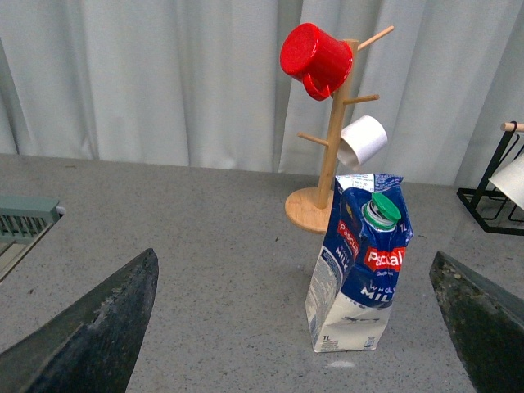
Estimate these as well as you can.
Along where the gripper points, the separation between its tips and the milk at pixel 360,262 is 6 inches.
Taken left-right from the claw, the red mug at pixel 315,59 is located 2 inches to the right.
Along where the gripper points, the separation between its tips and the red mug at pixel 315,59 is 14 inches.
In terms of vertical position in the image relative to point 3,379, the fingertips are further up.
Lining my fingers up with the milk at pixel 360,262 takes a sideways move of 3 inches to the right.
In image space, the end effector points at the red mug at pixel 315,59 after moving up.
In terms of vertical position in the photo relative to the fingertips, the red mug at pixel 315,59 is further up.
